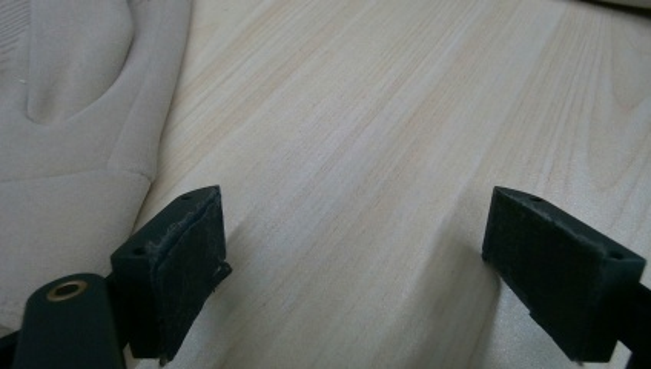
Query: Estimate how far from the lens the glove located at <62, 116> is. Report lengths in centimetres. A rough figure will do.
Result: 13
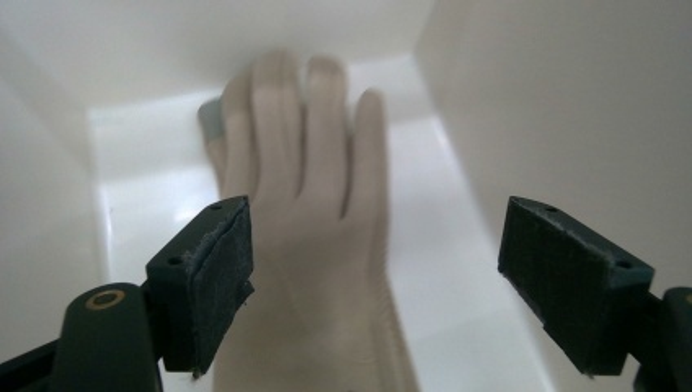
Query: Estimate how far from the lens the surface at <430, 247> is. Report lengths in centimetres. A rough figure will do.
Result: 24
